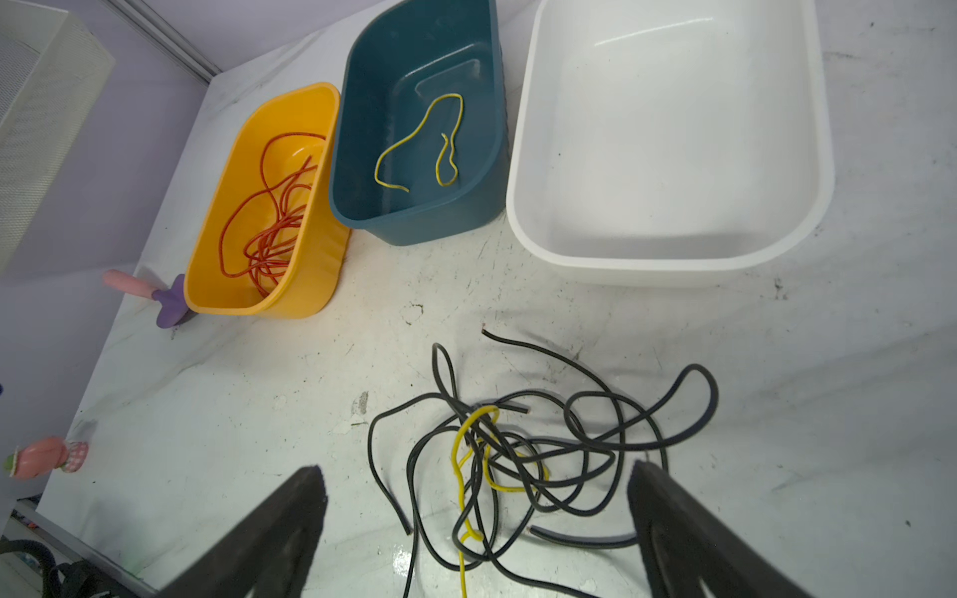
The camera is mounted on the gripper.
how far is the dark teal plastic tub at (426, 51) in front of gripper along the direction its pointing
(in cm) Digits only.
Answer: 39.5
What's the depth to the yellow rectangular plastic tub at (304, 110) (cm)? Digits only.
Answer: 39.8
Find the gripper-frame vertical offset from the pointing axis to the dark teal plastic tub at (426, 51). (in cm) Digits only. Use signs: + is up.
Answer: 14.2
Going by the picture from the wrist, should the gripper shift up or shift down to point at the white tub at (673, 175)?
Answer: up
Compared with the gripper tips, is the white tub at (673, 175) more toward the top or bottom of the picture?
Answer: top
